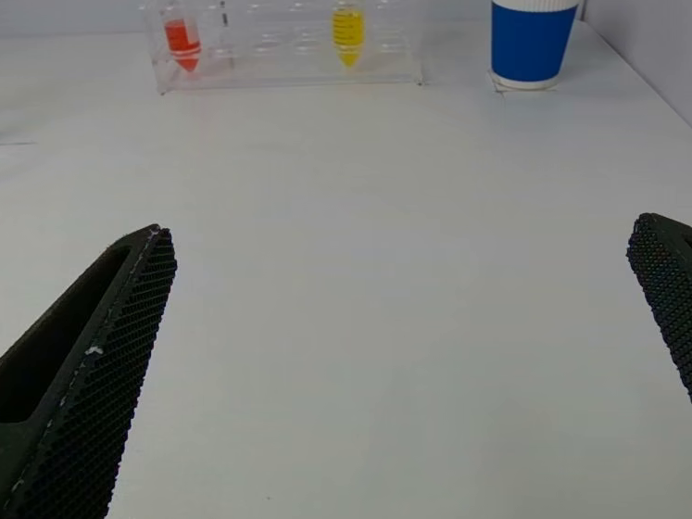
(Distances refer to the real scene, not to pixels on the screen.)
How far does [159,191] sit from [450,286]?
0.681ft

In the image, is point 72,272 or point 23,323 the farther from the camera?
point 72,272

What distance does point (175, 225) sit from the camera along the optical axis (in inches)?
14.59

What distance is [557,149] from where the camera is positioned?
1.410 ft

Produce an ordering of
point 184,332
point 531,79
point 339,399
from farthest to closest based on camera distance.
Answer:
point 531,79 → point 184,332 → point 339,399

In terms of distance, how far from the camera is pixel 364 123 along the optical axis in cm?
47.3

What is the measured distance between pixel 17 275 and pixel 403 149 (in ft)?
0.86

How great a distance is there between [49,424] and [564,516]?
191mm

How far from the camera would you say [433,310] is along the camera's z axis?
30.2 cm

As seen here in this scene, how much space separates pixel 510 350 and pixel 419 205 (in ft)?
0.43

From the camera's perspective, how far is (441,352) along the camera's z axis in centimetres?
27.9

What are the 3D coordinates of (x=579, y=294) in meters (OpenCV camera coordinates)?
(0.120, 0.018, 0.307)

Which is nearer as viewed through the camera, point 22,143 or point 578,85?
point 22,143

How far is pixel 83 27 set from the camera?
0.68 meters

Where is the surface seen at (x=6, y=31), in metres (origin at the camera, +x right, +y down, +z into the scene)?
(-0.382, -0.256, 0.682)

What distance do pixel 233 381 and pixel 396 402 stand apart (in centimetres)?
7.3

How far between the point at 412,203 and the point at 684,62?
0.26 metres

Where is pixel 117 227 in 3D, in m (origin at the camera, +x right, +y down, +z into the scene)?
(-0.140, -0.020, 0.371)

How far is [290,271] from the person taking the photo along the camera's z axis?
331mm

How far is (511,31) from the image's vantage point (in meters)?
0.48

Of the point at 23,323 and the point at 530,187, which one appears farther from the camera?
the point at 530,187

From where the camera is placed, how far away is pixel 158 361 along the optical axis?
0.928 feet

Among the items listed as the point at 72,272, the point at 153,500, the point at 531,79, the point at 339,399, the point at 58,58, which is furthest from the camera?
the point at 58,58
